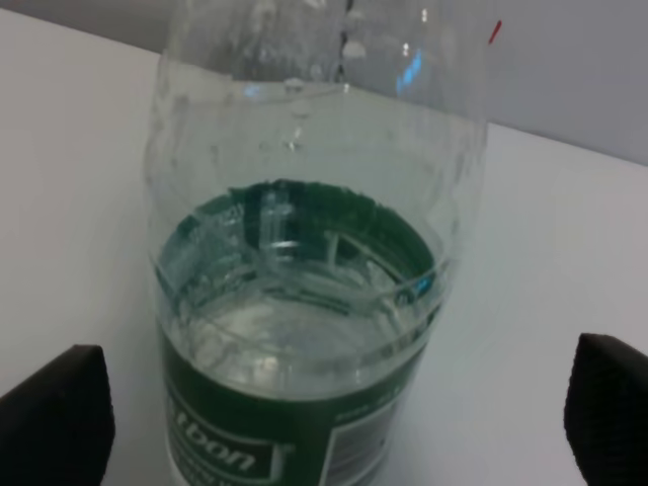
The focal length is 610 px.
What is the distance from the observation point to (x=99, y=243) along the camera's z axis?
0.220m

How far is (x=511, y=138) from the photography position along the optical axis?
31.2 cm

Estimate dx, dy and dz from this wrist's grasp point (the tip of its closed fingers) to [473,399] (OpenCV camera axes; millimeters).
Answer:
(43, 17, 72)

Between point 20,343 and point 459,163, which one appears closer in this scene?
point 20,343

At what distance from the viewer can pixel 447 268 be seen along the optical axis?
0.234 m

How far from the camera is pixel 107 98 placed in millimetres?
292

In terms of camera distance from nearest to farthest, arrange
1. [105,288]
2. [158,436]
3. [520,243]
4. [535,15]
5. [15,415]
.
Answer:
1. [15,415]
2. [158,436]
3. [105,288]
4. [520,243]
5. [535,15]

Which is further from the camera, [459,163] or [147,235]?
[459,163]

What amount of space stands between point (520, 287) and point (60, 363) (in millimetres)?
174

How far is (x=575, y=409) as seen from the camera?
118 millimetres

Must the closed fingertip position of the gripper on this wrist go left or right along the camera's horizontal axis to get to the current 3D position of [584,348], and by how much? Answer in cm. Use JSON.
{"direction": "right", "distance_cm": 4.4}

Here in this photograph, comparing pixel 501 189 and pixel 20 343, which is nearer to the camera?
pixel 20 343

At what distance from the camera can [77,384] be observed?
10.4 centimetres

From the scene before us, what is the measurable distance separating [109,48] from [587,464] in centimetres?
30.7

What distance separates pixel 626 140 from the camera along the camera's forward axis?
0.344 meters

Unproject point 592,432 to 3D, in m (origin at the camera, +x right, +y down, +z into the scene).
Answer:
(0.049, 0.034, 0.112)

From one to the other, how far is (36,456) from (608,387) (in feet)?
0.305

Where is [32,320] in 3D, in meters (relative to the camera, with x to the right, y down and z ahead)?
(-0.090, 0.023, 0.193)

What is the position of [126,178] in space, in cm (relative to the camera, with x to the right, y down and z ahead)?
(-7.9, -2.8, 24.8)

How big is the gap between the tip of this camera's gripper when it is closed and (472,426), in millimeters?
80

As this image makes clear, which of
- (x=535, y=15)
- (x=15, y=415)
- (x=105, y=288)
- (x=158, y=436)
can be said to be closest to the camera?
(x=15, y=415)

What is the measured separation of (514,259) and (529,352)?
0.046m

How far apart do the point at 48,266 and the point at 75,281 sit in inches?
0.49

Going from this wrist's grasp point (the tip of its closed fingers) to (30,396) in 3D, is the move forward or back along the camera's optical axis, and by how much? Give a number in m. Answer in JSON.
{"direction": "back", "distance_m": 0.024}

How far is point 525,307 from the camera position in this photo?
224 mm

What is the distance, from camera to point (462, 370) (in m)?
0.200

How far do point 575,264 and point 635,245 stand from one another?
35 mm
